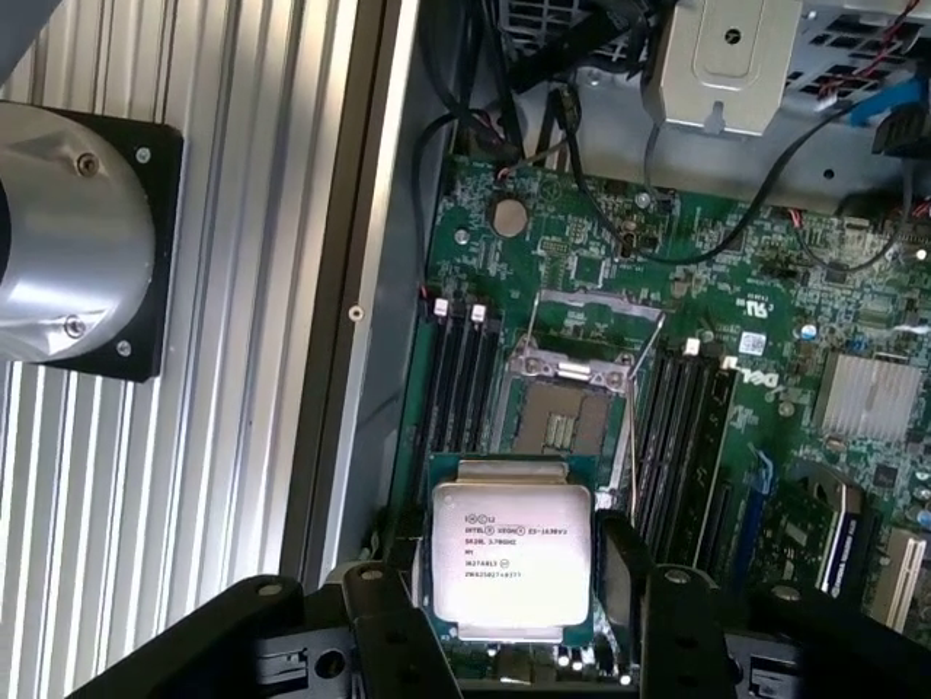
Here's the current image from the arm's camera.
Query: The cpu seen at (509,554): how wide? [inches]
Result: 1.5
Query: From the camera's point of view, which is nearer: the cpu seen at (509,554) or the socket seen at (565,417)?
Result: cpu
